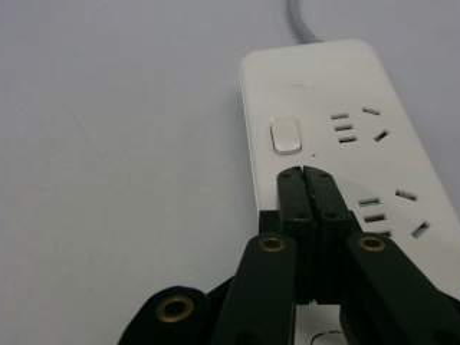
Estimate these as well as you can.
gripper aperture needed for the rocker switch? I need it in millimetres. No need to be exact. Roughly 11 mm
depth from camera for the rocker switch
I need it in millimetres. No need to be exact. Roughly 129 mm
